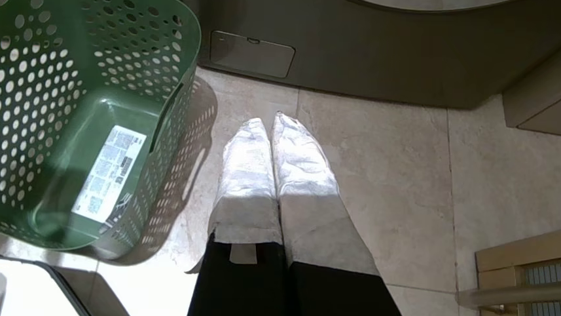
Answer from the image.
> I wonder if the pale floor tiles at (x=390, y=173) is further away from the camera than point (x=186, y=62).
yes
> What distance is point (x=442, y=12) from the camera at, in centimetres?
66.9 centimetres
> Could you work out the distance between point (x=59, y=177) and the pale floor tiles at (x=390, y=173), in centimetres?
66.4 centimetres
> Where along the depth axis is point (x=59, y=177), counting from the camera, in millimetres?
780 millimetres
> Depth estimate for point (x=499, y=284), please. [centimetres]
81.1 centimetres
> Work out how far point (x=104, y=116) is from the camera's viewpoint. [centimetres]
84.2 centimetres
